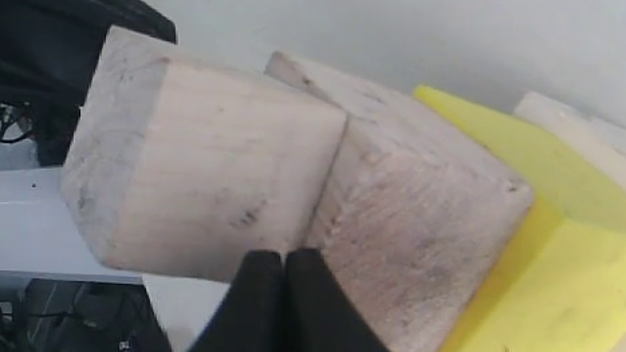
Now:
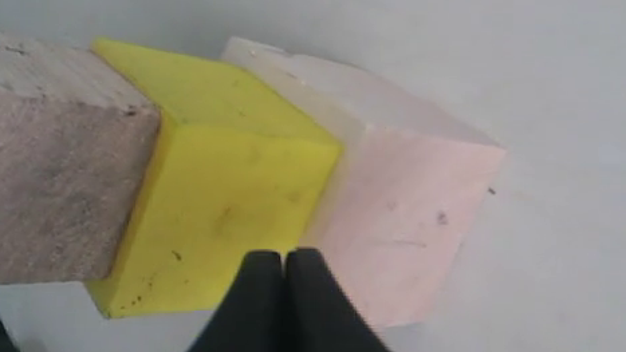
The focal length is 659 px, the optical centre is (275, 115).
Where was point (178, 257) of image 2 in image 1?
[506, 351]
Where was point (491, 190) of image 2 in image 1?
out of view
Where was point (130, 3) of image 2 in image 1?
[339, 18]
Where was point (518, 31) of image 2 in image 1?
out of view
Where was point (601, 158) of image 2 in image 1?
out of view
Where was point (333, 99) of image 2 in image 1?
out of view
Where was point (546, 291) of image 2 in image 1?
out of view
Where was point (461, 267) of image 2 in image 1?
out of view
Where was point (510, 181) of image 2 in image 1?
out of view
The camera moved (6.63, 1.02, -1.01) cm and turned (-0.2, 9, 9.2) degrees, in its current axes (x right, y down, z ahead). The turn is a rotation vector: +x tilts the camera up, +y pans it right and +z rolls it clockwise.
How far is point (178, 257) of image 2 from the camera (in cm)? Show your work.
Same point in image 1: (506, 351)
Lens distortion: small
Without the rotation = (506, 351) rotated by (0.2, -9, -9.2) degrees = (428, 308)
Parallax in x = 428 - 178 = 250 px
Pixels from centre = 428 - 275 = 153 px
Depth = (focal length * move right - pixels from centre * move ahead) / parallax = (659 * 6.63 - 153 * (-1.01)) / 250 = (4369.17 - (-154.53)) / 250 = 4523.7 / 250 = 18.1 cm
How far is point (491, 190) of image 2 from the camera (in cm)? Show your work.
Same point in image 1: out of view, so can't triangulate
Depth by eye: about 24.9 cm
